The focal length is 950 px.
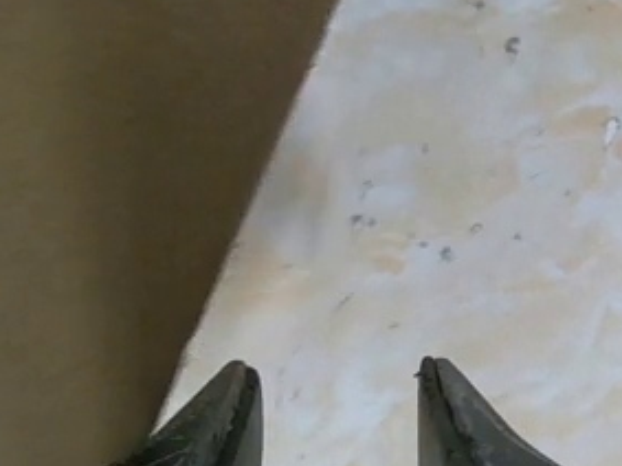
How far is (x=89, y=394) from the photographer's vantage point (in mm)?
187

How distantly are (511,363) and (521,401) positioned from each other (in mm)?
14

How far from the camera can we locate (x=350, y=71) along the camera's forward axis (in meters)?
0.159

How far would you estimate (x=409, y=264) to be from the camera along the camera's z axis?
185 millimetres

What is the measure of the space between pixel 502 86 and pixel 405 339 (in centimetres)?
5.7

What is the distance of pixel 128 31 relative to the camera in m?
0.153

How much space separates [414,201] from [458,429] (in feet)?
0.239

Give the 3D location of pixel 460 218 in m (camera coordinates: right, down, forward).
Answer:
(0.029, -0.003, 0.182)

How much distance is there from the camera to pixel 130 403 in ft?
0.621

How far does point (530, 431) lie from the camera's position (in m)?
0.222

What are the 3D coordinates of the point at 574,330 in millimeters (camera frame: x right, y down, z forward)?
(59, 22, 208)

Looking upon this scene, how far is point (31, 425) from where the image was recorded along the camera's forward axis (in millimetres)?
188

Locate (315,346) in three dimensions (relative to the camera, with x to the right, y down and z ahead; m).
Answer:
(0.001, 0.023, 0.189)

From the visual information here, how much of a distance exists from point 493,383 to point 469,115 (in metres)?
0.068

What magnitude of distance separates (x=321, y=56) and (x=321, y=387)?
0.073m

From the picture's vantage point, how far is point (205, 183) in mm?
170

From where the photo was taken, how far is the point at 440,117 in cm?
16.9
